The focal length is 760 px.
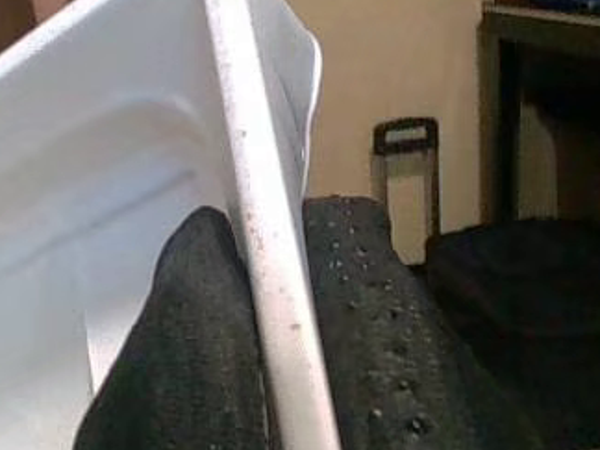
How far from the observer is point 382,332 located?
0.07m

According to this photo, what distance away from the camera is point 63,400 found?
0.15 m

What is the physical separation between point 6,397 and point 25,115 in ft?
0.23

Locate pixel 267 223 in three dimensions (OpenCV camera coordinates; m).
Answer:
(-0.003, 0.000, 0.072)

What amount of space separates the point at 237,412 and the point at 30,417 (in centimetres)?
10.9

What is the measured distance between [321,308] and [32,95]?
6.7 centimetres

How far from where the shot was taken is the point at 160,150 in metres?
0.13

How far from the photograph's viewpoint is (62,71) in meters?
0.11

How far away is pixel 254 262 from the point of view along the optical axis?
0.07 m

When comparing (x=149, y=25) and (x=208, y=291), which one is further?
(x=149, y=25)

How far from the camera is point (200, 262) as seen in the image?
0.08 m

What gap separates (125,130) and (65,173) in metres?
0.02

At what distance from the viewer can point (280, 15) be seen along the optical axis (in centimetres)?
10.1

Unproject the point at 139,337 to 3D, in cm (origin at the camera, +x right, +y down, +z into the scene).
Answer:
(-1.5, 1.1, 7.1)

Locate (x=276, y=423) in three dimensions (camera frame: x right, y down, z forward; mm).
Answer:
(-2, 17, 67)

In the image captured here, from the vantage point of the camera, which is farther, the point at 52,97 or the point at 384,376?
the point at 52,97

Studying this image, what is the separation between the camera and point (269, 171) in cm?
7.4

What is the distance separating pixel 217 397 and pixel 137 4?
0.198ft

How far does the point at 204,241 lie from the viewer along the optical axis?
0.08 meters

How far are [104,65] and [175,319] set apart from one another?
55mm
